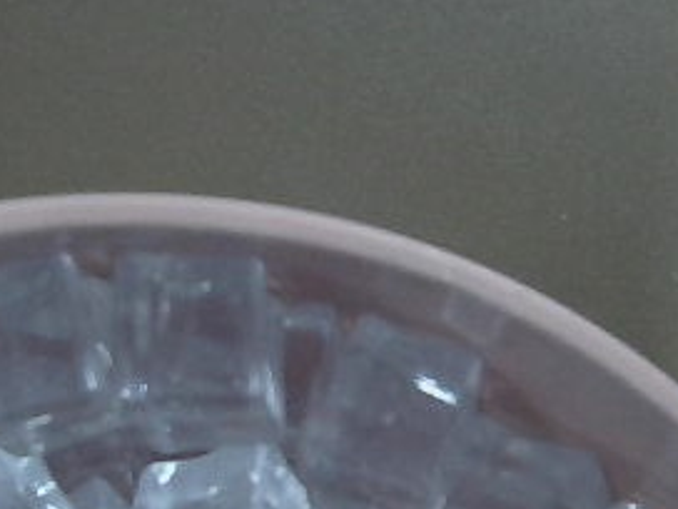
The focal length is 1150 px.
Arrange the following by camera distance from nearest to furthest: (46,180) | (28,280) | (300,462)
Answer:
(28,280)
(300,462)
(46,180)

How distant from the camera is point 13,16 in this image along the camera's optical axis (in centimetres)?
21.8

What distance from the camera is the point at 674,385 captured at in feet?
0.742

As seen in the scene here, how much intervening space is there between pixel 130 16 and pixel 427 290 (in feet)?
0.354

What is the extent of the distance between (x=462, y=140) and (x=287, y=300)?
9.2cm

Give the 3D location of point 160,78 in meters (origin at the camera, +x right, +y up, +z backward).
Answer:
(-0.034, 0.034, -0.222)

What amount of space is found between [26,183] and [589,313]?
115mm

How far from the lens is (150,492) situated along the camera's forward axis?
0.160 m

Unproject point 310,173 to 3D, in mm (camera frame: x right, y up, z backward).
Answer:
(-6, 16, -227)

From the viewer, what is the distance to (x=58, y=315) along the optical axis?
0.144 metres

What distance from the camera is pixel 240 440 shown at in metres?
0.160

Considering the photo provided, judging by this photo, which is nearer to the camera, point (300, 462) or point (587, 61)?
point (300, 462)

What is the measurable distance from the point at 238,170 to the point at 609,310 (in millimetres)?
81

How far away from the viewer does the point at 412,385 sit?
0.160 m

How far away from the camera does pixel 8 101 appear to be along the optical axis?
0.218m

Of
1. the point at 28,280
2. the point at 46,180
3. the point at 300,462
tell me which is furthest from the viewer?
the point at 46,180

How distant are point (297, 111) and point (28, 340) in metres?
0.095

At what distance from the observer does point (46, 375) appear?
0.487ft

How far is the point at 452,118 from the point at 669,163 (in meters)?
0.046

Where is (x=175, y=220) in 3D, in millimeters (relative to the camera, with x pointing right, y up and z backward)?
(-19, 4, -131)

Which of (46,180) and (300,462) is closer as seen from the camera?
(300,462)

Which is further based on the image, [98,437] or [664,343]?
[664,343]

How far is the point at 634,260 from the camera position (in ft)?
0.780
